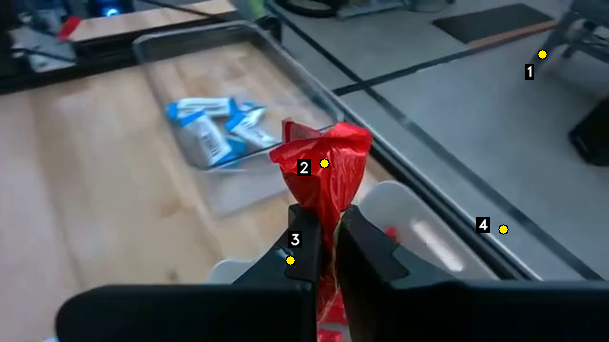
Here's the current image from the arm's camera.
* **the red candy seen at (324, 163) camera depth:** 9 cm
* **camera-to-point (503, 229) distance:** 146 cm
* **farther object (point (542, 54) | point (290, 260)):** point (542, 54)
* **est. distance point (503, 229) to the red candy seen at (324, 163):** 168 cm
